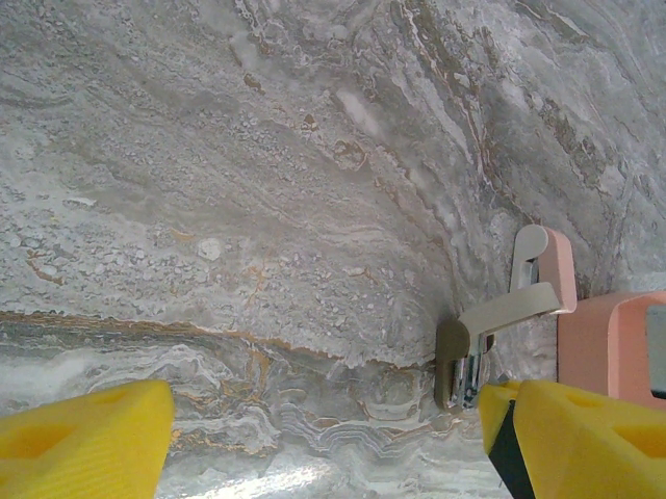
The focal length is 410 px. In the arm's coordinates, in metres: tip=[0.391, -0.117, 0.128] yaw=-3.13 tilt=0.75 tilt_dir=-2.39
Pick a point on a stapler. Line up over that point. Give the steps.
Stapler: pixel (551, 272)
Where the gripper would land: (204, 333)
Gap right in the image ≈ 0.238 m
Gap up in the image ≈ 0.025 m
Image right, in the arm's axes = (cos(yaw), sin(yaw)) = (cos(-3.13), sin(-3.13)) = (-1.000, -0.012)
Image up, in the arm's axes = (-sin(yaw), cos(yaw)) = (0.012, -1.000)
Move = gap right * image right + gap up * image up = 0.238 * (-1.000, -0.012) + 0.025 * (0.012, -1.000) = (-0.238, -0.028) m
Goal = tip + move = (0.391, -0.117) + (-0.238, -0.028) = (0.153, -0.145) m
Distance to move = sqrt((-0.238)^2 + (-0.028)^2) = 0.240 m
Lined up before moving (within 0.02 m)? 0.240 >= 0.02, so no
